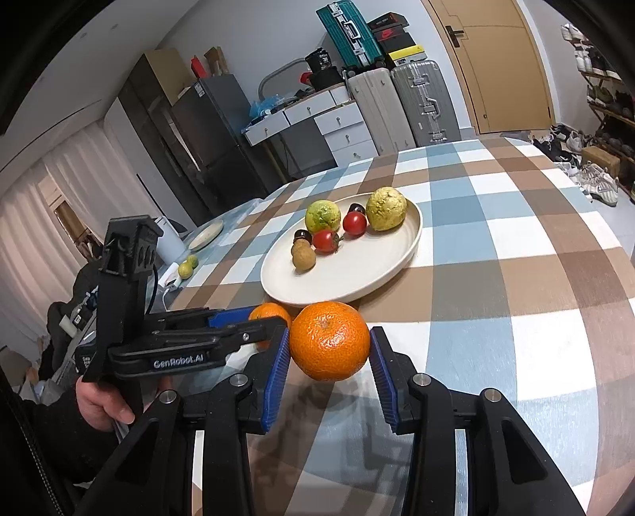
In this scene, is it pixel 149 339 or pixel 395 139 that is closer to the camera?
pixel 149 339

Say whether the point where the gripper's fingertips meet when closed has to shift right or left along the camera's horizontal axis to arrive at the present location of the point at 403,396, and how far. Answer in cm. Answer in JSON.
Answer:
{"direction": "right", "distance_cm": 2.4}

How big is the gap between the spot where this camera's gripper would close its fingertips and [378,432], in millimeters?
74

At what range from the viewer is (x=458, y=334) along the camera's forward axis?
16.1 centimetres

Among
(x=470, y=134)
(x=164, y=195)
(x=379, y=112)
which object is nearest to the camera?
(x=379, y=112)

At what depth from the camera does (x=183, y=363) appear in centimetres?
13.5

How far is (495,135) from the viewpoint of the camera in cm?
180.2

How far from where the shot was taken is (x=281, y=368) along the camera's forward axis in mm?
98

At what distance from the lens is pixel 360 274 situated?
10.02 inches

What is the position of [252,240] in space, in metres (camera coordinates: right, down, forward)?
(-0.154, -0.068, 0.472)

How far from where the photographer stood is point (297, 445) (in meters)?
0.145

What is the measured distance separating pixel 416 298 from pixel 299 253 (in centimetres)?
14.9

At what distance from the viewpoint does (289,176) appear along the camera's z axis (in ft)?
8.799

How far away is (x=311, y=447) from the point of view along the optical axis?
14.1cm

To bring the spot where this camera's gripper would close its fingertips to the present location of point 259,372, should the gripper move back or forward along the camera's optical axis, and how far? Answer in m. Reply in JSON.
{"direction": "back", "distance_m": 0.044}

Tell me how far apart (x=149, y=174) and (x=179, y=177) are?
0.581 m

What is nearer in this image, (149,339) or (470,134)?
(149,339)

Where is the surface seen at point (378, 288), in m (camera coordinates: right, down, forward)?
(0.044, 0.013, 0.214)

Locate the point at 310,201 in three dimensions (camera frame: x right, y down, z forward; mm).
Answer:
(-37, -153, 495)

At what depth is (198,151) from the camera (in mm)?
2176

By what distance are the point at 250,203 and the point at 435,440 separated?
49.25 inches

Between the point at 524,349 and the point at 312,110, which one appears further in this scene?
the point at 312,110

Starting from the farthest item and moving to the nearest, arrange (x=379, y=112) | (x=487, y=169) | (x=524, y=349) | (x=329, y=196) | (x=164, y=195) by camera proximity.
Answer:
(x=164, y=195), (x=379, y=112), (x=329, y=196), (x=487, y=169), (x=524, y=349)

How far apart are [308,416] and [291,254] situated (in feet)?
0.666

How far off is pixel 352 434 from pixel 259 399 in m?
0.103

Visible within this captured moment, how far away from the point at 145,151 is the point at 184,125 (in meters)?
1.169

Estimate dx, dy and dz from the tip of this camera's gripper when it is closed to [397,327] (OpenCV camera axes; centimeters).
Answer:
(5.5, 0.7, 6.1)
